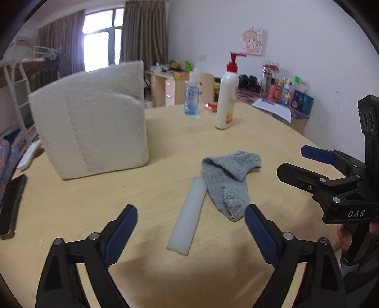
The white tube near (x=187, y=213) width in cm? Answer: It measures about 2.3 centimeters.
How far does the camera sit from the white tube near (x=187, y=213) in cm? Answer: Approximately 16.0 centimeters.
